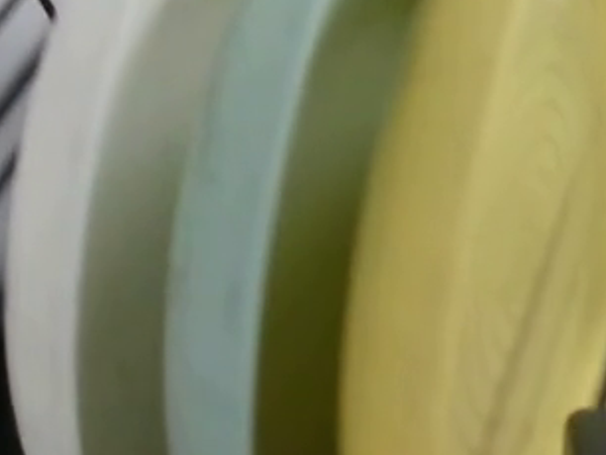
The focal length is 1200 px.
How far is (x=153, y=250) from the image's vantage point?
194mm

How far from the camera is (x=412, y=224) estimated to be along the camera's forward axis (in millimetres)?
158

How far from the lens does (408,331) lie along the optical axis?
158 millimetres

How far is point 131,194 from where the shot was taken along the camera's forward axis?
7.49 inches

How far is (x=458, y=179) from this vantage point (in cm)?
15.5

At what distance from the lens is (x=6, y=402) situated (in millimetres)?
376

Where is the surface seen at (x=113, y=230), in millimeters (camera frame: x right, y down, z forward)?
(-29, 0, 189)

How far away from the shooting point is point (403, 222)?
15.9cm

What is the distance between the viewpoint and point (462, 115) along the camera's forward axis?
0.517 ft

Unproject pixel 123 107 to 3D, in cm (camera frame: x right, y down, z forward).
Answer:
(-2.7, -1.9, 18.9)

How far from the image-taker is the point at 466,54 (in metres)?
0.16
